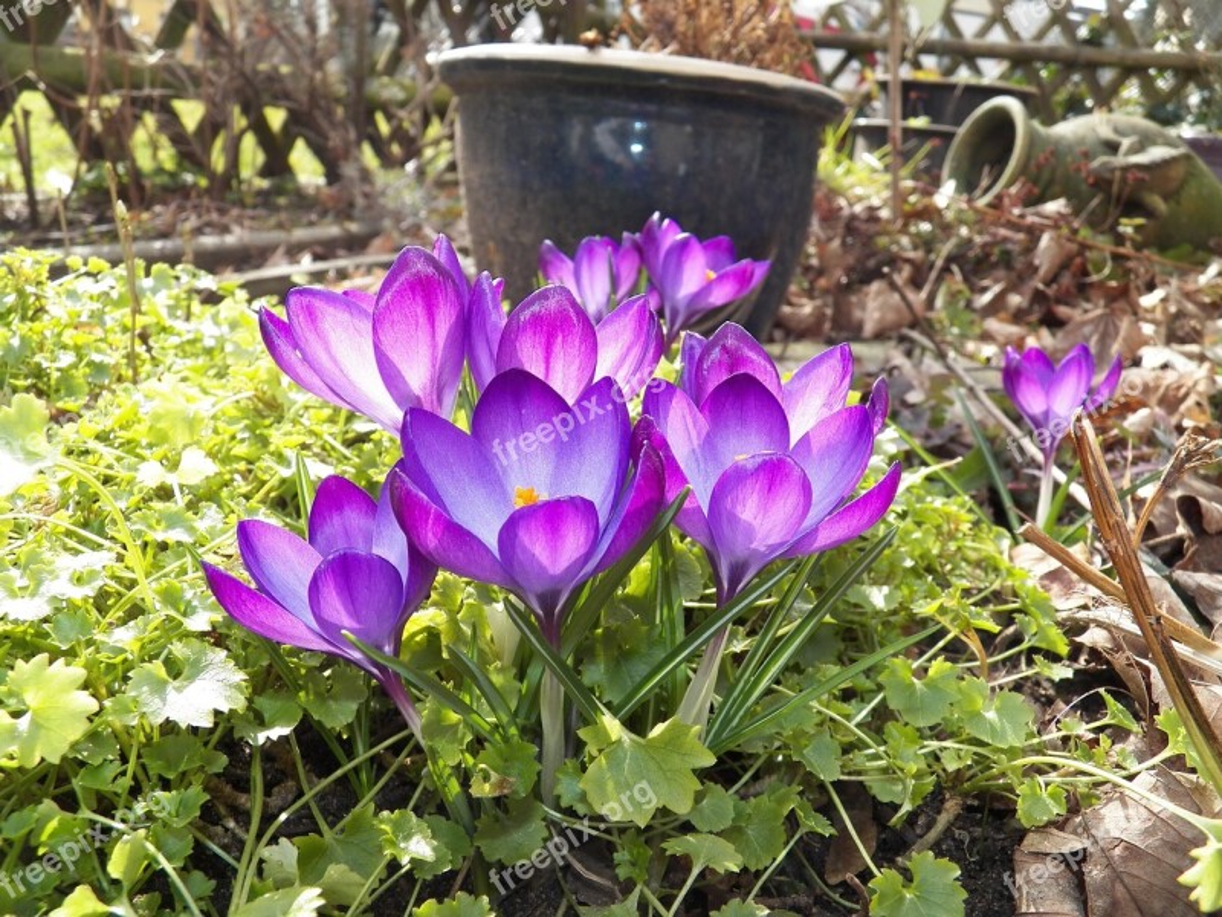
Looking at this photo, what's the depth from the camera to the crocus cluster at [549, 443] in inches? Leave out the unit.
14.1
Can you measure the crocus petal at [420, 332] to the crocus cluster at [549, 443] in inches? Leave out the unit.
1.9
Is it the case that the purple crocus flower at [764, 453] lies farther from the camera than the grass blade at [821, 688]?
no
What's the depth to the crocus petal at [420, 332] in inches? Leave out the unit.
15.1
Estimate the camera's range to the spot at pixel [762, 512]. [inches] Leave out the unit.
14.2
